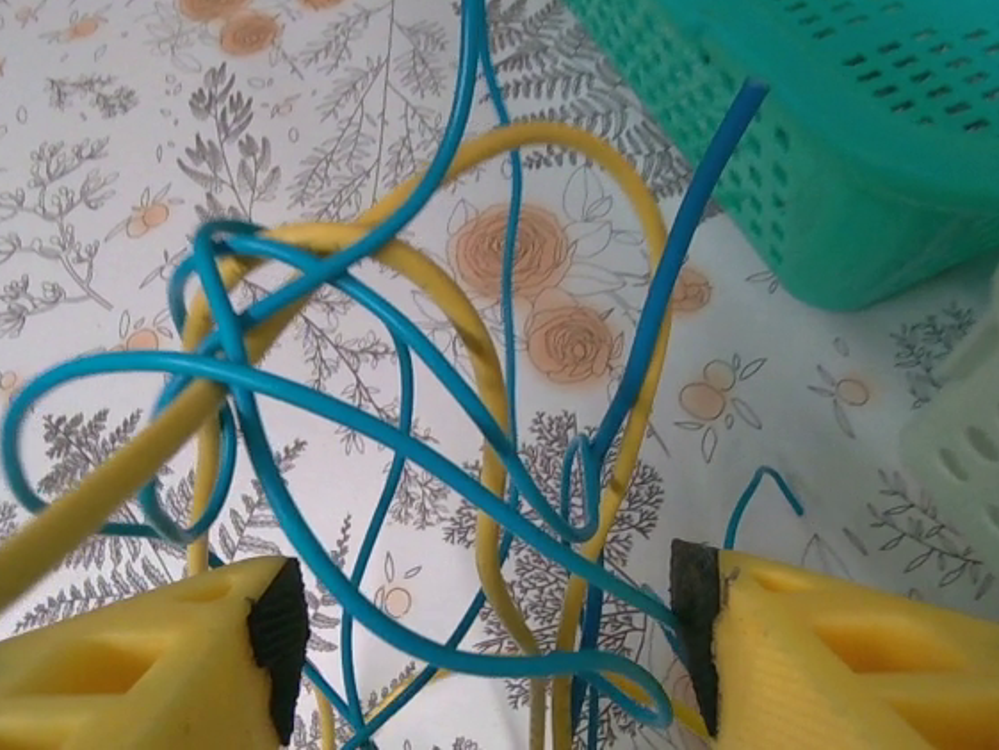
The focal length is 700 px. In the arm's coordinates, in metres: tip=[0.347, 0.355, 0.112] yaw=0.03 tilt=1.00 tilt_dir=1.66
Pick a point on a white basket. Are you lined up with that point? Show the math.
White basket: pixel (974, 446)
Where the gripper would land if it went straight down: (528, 664)
Error right in the picture ≈ 0.102 m
Error up in the picture ≈ 0.036 m
Picture right, in the arm's axes = (cos(yaw), sin(yaw)) = (cos(0.03), sin(0.03)) = (1.000, 0.030)
Picture up, in the arm's axes = (-sin(yaw), cos(yaw)) = (-0.030, 1.000)
Move = error right · picture right + error up · picture up = 0.102 · (1.000, 0.030) + 0.036 · (-0.030, 1.000) = (0.101, 0.039) m
New position = tip + move = (0.347, 0.355) + (0.101, 0.039) = (0.448, 0.394) m
Length of the move = √(0.101² + 0.039²) = 0.108 m
Lined up (within 0.02 m)? 0.108 ≥ 0.02, so no
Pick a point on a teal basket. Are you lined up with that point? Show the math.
Teal basket: pixel (889, 11)
Where the gripper would land if it went straight down: (528, 664)
Error right in the picture ≈ 0.153 m
Error up in the picture ≈ 0.224 m
Picture right, in the arm's axes = (cos(yaw), sin(yaw)) = (cos(0.03), sin(0.03)) = (1.000, 0.030)
Picture up, in the arm's axes = (-sin(yaw), cos(yaw)) = (-0.030, 1.000)
Move = error right · picture right + error up · picture up = 0.153 · (1.000, 0.030) + 0.224 · (-0.030, 1.000) = (0.146, 0.229) m
New position = tip + move = (0.347, 0.355) + (0.146, 0.229) = (0.493, 0.584) m
Length of the move = √(0.146² + 0.229²) = 0.272 m
Lined up (within 0.02 m)? 0.272 ≥ 0.02, so no
